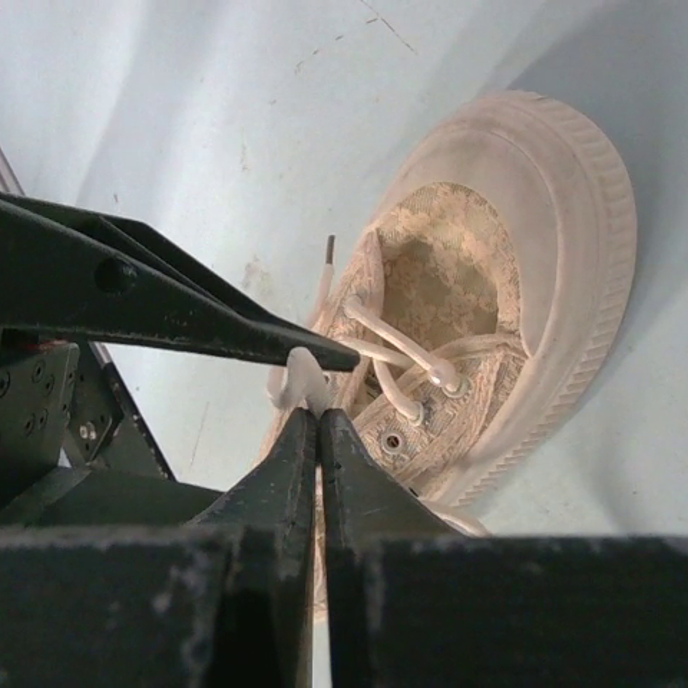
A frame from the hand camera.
### Tearing strips off a print of this image starting at its bottom, which of the shoe or the thin dark scratch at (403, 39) is torn away first? Return JSON.
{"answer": "the shoe"}

### A scan reads the image's pixels row by row starting from the top. Which does it reach first, the thin dark scratch or the shoe? Return JSON.
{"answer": "the thin dark scratch"}

### Where should a text box go to avoid covering the shoe, right or left? Return JSON.
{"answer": "left"}

